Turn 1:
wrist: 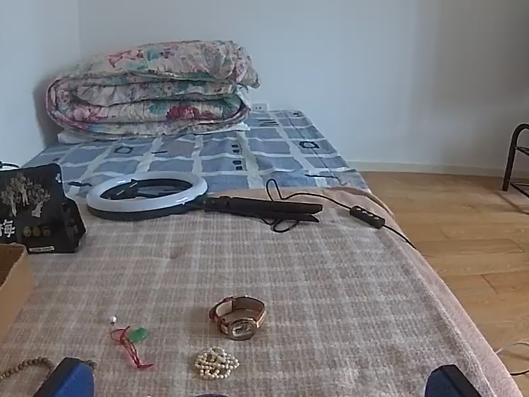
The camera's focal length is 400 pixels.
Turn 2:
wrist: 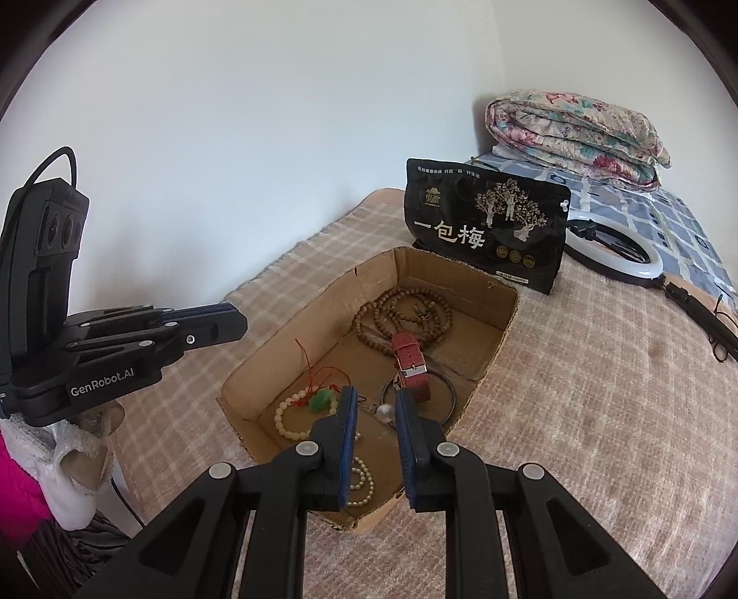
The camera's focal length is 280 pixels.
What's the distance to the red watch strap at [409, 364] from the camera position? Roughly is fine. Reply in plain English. The depth at the red watch strap at [409, 364] is 9 in.
